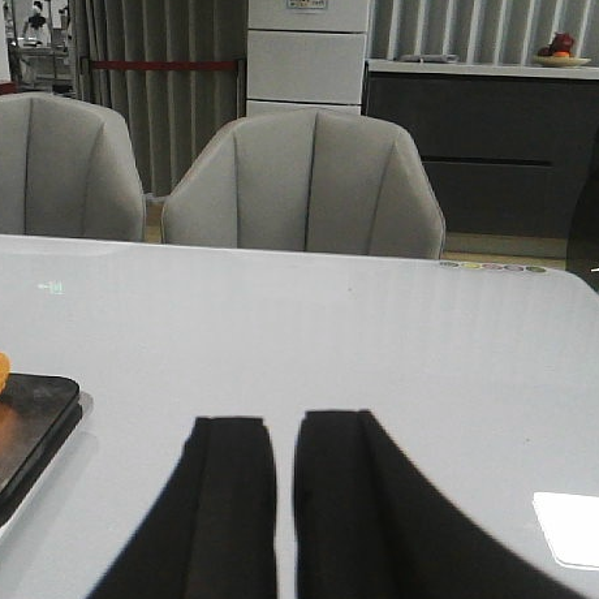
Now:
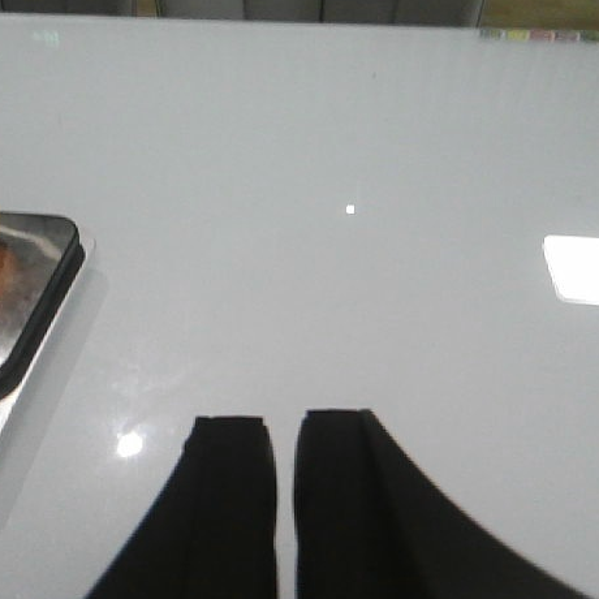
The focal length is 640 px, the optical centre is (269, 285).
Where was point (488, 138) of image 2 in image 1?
[453, 339]
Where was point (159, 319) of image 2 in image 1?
[147, 475]
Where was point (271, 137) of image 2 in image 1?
[259, 331]
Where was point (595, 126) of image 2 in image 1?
[547, 335]
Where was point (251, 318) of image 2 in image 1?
hidden
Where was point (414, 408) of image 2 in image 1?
hidden
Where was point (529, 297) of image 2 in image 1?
[500, 468]
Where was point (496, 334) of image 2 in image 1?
[472, 498]
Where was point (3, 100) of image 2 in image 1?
[20, 296]
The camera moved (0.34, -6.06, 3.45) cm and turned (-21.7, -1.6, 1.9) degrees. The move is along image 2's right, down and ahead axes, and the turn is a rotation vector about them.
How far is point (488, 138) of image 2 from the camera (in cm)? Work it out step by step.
Same point in image 1: (453, 339)
Lens distortion: small
With the camera's turn undone = (453, 339) rotated by (21.7, 1.6, -1.9) degrees = (479, 83)
Disparity in y = 83 - 138 = -55 px
Pixels from centre = 83 - 285 = -202 px
Depth = (focal length * move down - pixels from centre * move ahead) / disparity = (640 * (-6.06) - (-202) * 3.45) / (-55) = (-3878.4 - (-696.9)) / (-55) = -3181.5 / (-55) = 57.8 cm
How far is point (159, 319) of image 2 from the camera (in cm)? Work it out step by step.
Same point in image 1: (147, 475)
Lens distortion: small
With the camera's turn undone = (147, 475) rotated by (21.7, 1.6, -1.9) degrees = (172, 230)
Disparity in y = 230 - 319 = -89 px
Pixels from centre = 230 - 285 = -55 px
Depth = (focal length * move down - pixels from centre * move ahead) / disparity = (640 * (-6.06) - (-55) * 3.45) / (-89) = (-3878.4 - (-189.75)) / (-89) = -3688.65 / (-89) = 41.4 cm
